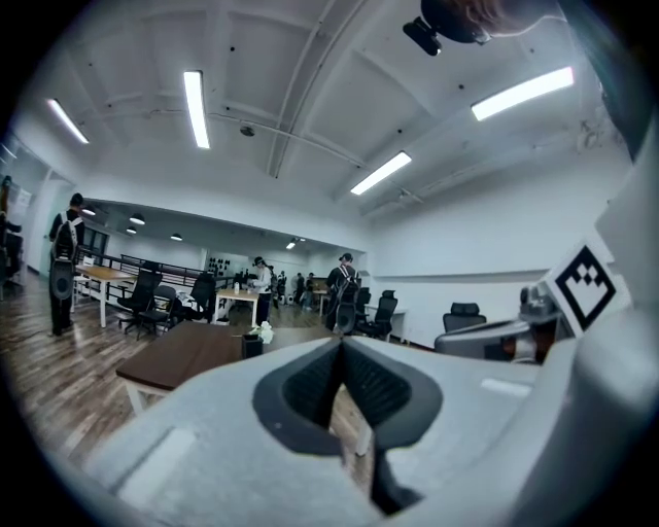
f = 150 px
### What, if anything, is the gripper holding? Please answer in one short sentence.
The gripper is not holding anything.

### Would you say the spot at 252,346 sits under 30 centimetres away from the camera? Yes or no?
no

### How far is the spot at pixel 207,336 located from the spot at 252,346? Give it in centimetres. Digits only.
47

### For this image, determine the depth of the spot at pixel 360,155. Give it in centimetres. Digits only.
259

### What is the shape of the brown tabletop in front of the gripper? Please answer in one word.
Rectangular

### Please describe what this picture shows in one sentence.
The picture is a wide-angle view past a gripper into a bright, white-walled room with wooden flooring, tables, black office chairs and several people standing in the background.

